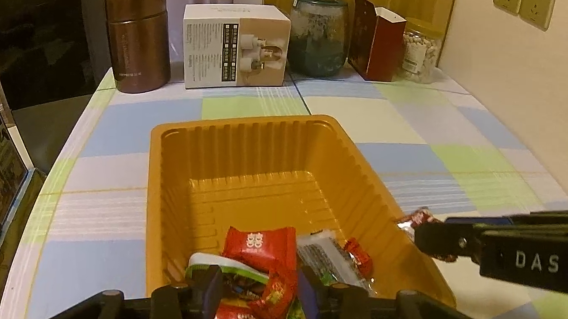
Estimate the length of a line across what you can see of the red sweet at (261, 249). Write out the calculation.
Physical size ≈ 6.4 cm
Edge pixels: (223, 250), (295, 249)
Apparent size = √((295 - 223)² + (250 - 249)²) = 72 px
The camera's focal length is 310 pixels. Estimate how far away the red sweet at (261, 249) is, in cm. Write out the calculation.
Depth = focal length × physical size / apparent size = 310 × 6.4 / 72 = 27.6 cm
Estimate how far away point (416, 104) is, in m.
0.55
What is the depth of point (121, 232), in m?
0.30
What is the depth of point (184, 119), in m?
0.47
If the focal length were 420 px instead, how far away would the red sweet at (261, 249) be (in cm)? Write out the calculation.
Depth = focal length × physical size / apparent size = 420 × 6.4 / 72 = 37.3 cm
